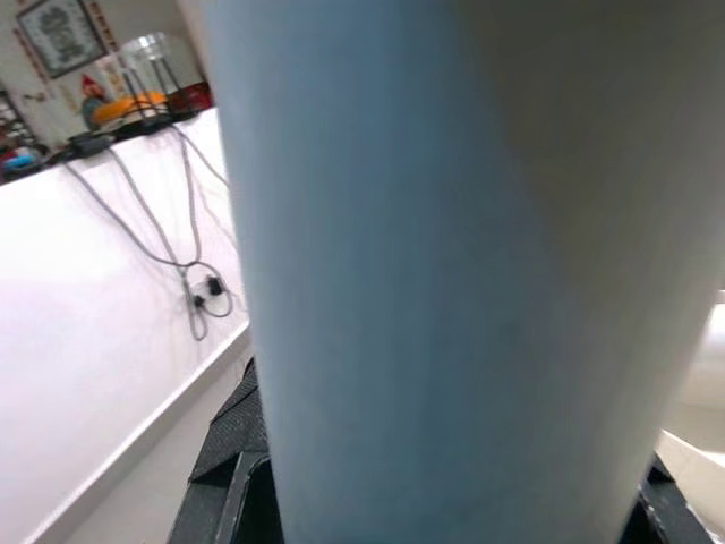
> Relative to the camera, is the surface at (271,119) farther off than the surface at (227,477)? Return a boolean.
false
> distance from camera to the surface at (214,490)? Use millimetres. No need to be exact. Answer in a sentence.
Its depth is about 63 millimeters.
> Which is at less depth: the surface at (205,453) or the surface at (402,186)? Tell me briefly.
The surface at (402,186), by the look of it.
